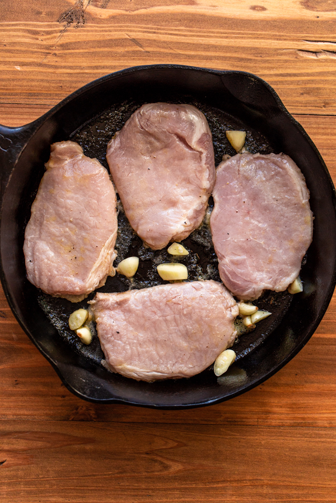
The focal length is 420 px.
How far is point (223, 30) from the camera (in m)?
0.374
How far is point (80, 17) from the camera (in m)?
0.372
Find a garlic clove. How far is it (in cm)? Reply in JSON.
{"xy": [172, 271], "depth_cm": 38.1}
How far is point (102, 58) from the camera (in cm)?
37.4
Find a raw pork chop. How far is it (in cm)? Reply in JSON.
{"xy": [71, 225], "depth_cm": 37.4}
